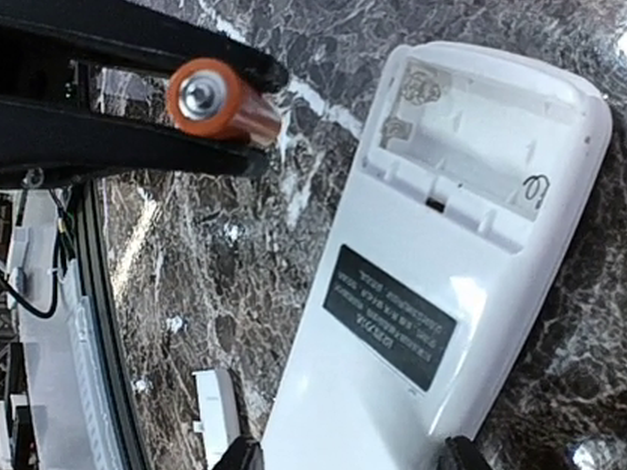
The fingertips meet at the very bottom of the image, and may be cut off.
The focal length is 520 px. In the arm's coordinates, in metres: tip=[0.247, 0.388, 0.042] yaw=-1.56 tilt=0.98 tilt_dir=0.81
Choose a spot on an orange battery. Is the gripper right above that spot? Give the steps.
Orange battery: pixel (212, 104)
Going straight down, the gripper lands at: (393, 448)
Error right in the picture ≈ 0.017 m (measured in the arm's xy plane; from this camera angle, the point appears left of the landing spot)
Error up in the picture ≈ 0.058 m
Picture right, in the arm's axes = (cos(yaw), sin(yaw)) = (cos(-1.56), sin(-1.56)) = (0.011, -1.000)
Picture up, in the arm's axes = (-sin(yaw), cos(yaw)) = (1.000, 0.011)
Move = error right × picture right + error up × picture up = 0.017 × (0.011, -1.000) + 0.058 × (1.000, 0.011) = (0.058, -0.016) m
New position = tip + move = (0.247, 0.388) + (0.058, -0.016) = (0.305, 0.372) m
Length of the move = √(0.058² + (-0.016)²) = 0.060 m
Lined up (within 0.02 m)? 0.060 ≥ 0.02, so no
